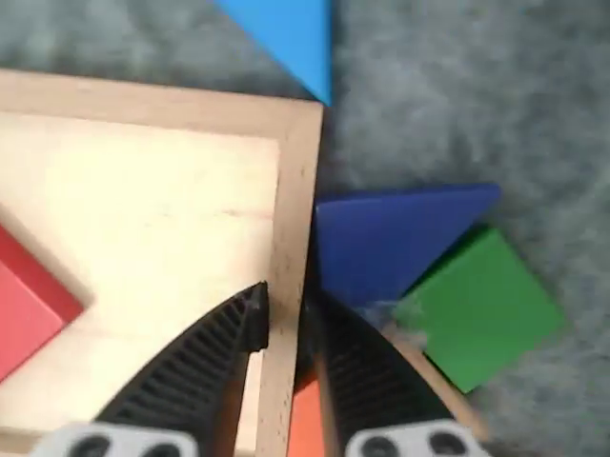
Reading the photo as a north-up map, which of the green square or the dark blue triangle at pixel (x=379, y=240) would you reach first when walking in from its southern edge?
the green square
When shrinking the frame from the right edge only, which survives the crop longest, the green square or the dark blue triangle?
the dark blue triangle
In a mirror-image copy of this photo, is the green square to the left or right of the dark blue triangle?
left
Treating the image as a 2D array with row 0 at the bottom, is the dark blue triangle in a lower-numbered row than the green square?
no
